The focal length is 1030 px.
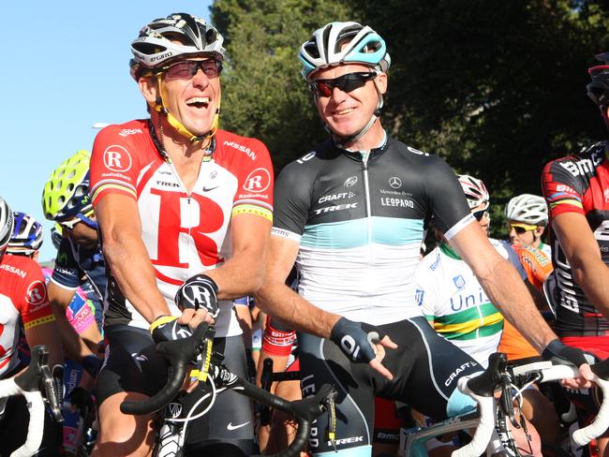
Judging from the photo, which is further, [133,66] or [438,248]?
[438,248]

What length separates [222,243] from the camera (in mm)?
5188

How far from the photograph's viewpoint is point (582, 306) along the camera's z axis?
6.20 m

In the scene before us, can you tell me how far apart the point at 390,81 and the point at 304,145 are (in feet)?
31.8

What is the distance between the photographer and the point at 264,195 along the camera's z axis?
512 cm

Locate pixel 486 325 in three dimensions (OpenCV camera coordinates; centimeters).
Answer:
(144, 77, 815)

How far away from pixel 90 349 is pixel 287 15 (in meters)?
45.5

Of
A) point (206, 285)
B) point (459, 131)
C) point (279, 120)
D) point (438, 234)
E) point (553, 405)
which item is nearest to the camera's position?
point (206, 285)

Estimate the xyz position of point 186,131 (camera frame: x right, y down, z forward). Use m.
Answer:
(-0.58, -0.48, 5.11)

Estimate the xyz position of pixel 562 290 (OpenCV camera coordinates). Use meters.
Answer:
(1.59, 0.38, 6.34)

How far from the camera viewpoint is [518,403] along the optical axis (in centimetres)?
471

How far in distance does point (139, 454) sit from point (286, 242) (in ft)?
4.79

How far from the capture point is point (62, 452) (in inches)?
252

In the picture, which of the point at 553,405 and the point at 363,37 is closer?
the point at 363,37

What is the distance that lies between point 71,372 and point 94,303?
4.87 ft

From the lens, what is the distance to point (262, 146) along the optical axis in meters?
5.45

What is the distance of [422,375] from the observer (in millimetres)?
5266

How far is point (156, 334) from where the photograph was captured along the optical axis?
416cm

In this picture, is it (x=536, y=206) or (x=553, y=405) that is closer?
(x=553, y=405)

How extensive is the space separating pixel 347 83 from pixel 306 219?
2.66 ft

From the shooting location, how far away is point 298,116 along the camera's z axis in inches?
1505

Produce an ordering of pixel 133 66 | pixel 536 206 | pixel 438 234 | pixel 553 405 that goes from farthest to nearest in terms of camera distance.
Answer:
pixel 536 206
pixel 553 405
pixel 438 234
pixel 133 66

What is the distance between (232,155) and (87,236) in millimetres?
3041
